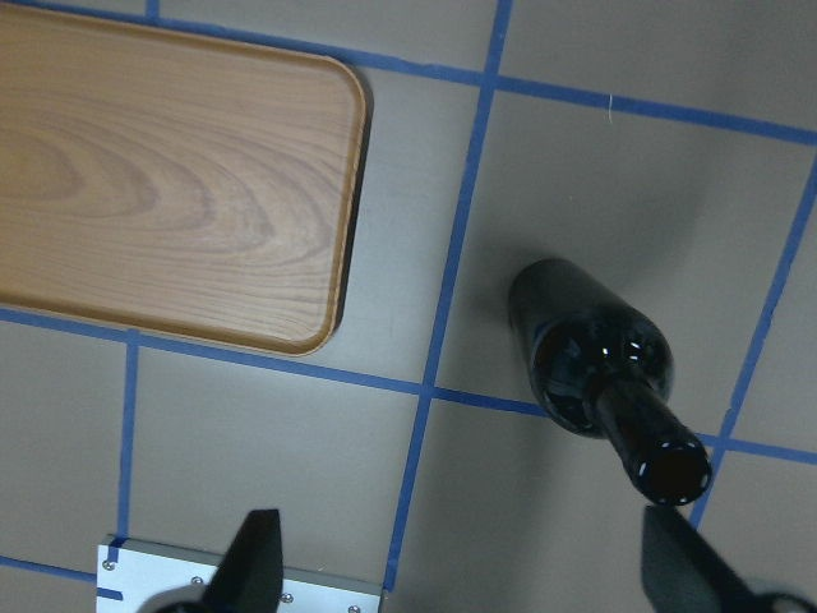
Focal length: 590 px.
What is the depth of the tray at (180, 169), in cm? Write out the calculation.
Physical size: about 22.6 cm
Edge pixels: (142, 328), (191, 35)
Apparent size = sqrt((191 - 142)^2 + (328 - 35)^2) = 297 px
Distance = focal length * physical size / apparent size = 590 * 22.6 / 297 = 44.9 cm
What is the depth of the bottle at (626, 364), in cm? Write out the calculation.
Physical size: about 6.8 cm
Edge pixels: (572, 430), (657, 327)
Apparent size = sqrt((657 - 572)^2 + (430 - 327)^2) = 134 px
Distance = focal length * physical size / apparent size = 590 * 6.8 / 134 = 29.9 cm
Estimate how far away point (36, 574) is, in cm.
54.7
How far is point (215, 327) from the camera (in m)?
0.47
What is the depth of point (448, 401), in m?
0.48
